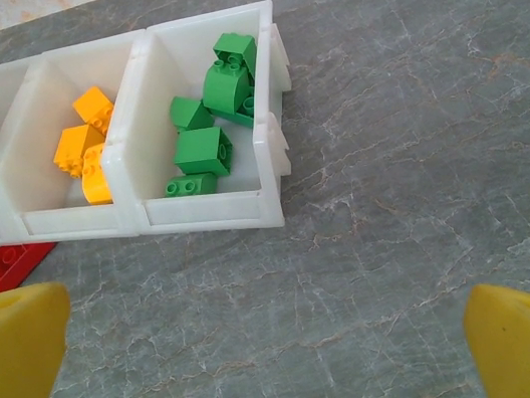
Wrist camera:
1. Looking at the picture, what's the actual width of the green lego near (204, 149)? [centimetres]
Approximately 4.7 centimeters.
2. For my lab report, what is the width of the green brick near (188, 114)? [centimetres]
Approximately 3.4 centimeters.
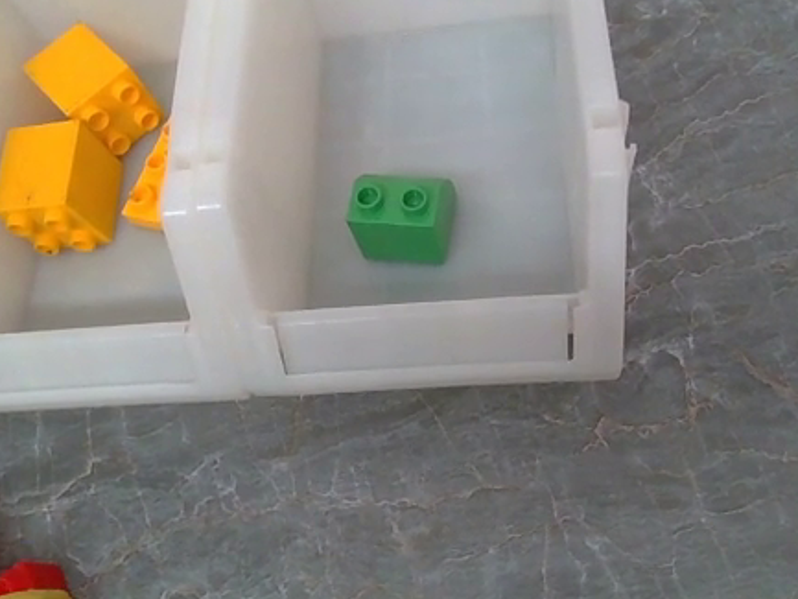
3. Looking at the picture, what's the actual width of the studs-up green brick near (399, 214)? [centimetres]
Approximately 3.7 centimeters.
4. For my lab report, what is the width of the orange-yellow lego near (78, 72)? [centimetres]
Approximately 3.1 centimeters.
